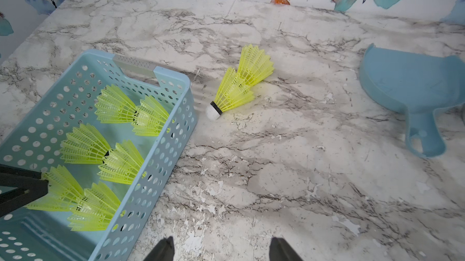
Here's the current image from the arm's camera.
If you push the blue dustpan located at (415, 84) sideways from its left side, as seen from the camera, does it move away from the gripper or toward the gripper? away from the gripper
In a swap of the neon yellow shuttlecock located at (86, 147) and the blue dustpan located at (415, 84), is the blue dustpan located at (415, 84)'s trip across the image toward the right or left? left
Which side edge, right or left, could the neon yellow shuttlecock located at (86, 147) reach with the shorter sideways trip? left
